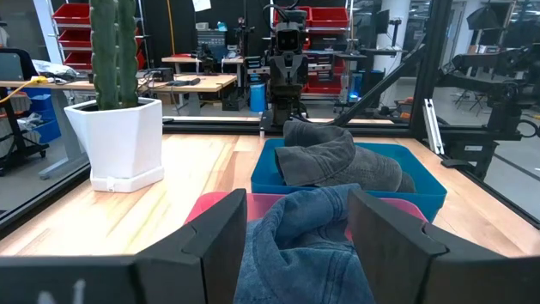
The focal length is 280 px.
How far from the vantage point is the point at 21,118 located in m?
2.602

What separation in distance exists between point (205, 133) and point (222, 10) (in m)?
3.604

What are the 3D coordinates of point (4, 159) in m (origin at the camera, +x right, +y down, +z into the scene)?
(-2.305, 0.064, 2.421)

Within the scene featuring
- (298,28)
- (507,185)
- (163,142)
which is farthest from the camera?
(507,185)

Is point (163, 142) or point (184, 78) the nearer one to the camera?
point (163, 142)

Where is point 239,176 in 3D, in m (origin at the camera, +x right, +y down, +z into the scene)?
(-0.057, 0.046, 0.528)

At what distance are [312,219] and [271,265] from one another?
76 mm

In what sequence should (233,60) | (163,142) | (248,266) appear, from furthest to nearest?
(233,60)
(163,142)
(248,266)

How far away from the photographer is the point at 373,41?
3498 millimetres

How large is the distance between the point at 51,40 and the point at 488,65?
4.624 meters

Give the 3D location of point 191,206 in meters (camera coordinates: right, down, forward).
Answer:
(-0.121, 0.084, 0.427)

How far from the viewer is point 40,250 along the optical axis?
31.9cm

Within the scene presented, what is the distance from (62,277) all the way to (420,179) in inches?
17.43

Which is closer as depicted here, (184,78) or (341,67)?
(184,78)

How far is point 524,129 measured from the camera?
2.425 feet

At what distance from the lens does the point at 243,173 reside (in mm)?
544

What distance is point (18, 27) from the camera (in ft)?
11.252

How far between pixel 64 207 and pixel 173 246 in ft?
1.490

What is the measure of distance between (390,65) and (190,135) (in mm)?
3355

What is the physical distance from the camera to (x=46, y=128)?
111.55 inches

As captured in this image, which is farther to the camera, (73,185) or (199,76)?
(199,76)

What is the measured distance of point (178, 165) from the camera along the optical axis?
57.2cm

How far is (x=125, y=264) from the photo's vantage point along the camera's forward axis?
36 mm
